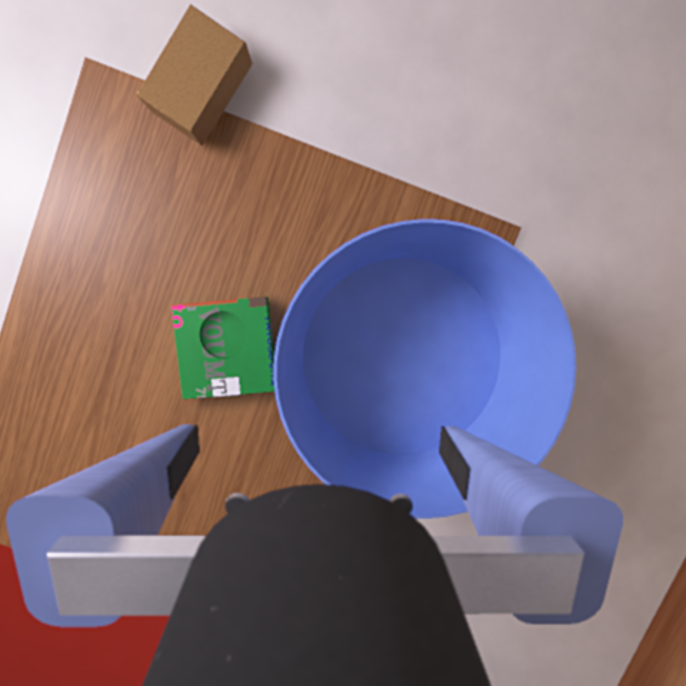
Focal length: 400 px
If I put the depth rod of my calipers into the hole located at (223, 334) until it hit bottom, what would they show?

Around 0.5 cm.

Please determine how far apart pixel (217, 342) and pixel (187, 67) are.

Around 17.8 cm.

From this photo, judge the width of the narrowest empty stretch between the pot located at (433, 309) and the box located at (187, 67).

Around 12.8 cm.

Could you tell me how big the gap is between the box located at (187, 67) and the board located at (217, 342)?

Around 10.9 cm.

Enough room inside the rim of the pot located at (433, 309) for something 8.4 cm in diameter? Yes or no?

Yes.

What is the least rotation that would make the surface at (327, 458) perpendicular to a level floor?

Around 8 deg.

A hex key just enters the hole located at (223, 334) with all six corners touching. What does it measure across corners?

Around 3.4 cm.

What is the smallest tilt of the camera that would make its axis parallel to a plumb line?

Around 5 deg.

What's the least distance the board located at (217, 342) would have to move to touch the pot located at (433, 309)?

Around 1.8 cm.

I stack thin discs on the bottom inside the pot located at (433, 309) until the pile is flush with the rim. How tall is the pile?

Around 7.0 cm.

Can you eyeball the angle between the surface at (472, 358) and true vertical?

Around 90 deg.

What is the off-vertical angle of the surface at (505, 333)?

Around 12 deg.

